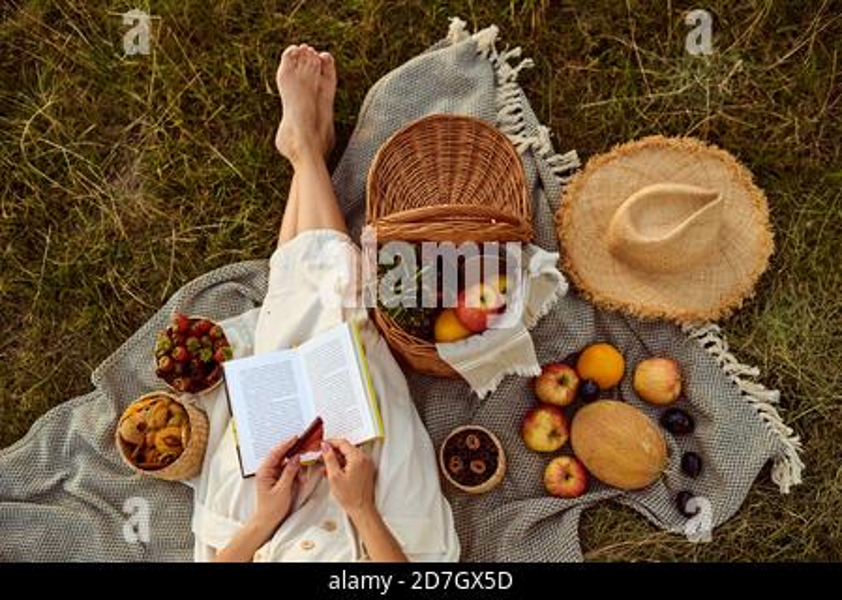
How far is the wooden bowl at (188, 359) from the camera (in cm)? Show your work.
Endpoints: (193, 316), (193, 394)
Real span ≈ 23.9 cm
Span in the image = 394 - 316 = 78 px
Focal length ≈ 900 px
Depth = focal length · real span / span in the image = 900 · 23.9 / 78 = 275.8 cm
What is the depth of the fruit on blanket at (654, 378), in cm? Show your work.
Endpoints: (632, 381), (683, 381)
Real span ≈ 15.8 cm
Span in the image = 683 - 632 = 51 px
Depth = focal length · real span / span in the image = 900 · 15.8 / 51 = 278.8 cm
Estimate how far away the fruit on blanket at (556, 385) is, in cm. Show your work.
Endpoints: (533, 385), (579, 385)
Real span ≈ 14.1 cm
Span in the image = 579 - 533 = 46 px
Depth = focal length · real span / span in the image = 900 · 14.1 / 46 = 275.9 cm
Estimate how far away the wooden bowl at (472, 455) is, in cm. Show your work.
Endpoints: (438, 459), (506, 459)
Real span ≈ 20.6 cm
Span in the image = 506 - 438 = 68 px
Depth = focal length · real span / span in the image = 900 · 20.6 / 68 = 272.6 cm
